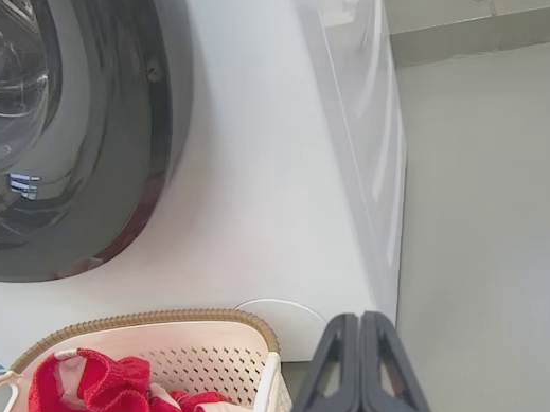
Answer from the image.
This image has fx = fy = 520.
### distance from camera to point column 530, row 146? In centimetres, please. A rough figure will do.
Approximately 73 centimetres

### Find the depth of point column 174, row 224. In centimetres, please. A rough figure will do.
Approximately 44 centimetres

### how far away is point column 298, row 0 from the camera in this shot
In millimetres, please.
Approximately 310 millimetres

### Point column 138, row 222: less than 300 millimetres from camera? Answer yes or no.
No

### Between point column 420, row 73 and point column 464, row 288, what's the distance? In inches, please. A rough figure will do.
Approximately 23 inches

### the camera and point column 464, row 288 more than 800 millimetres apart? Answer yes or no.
No

